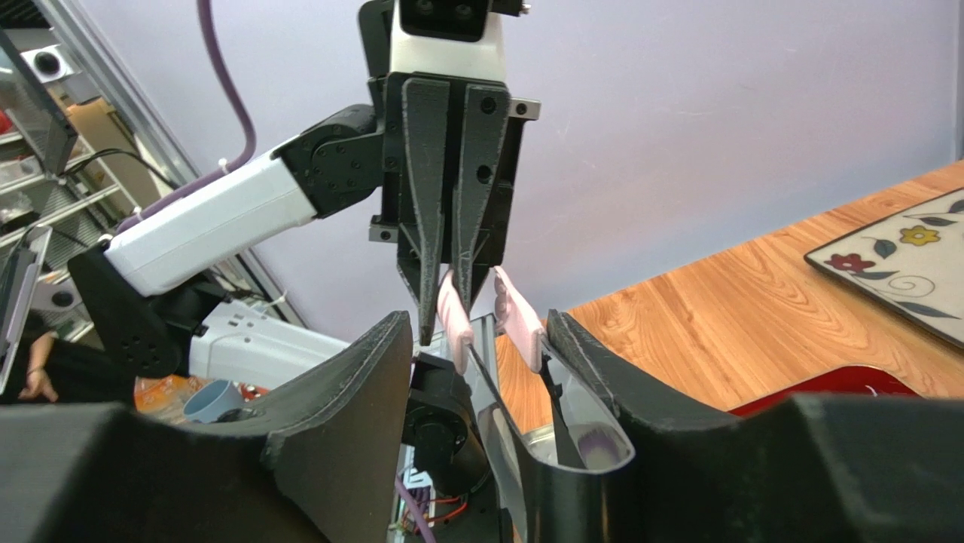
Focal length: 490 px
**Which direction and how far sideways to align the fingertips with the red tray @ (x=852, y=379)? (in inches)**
13.3 in to the right.

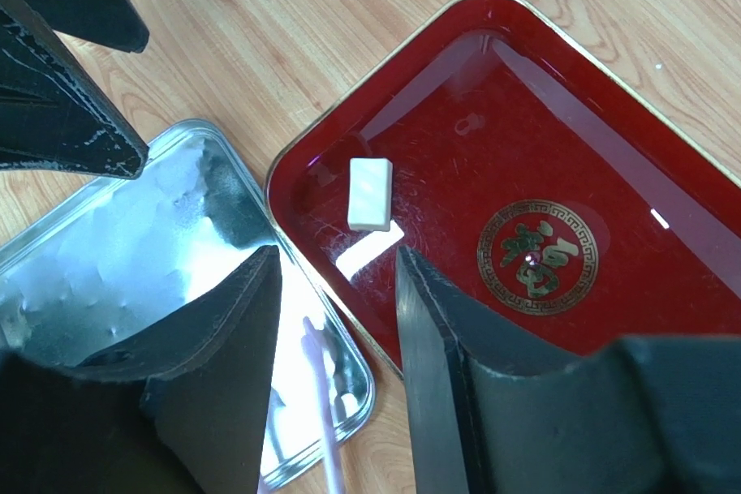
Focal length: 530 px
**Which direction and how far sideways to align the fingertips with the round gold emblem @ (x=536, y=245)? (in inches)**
3.8 in to the right.

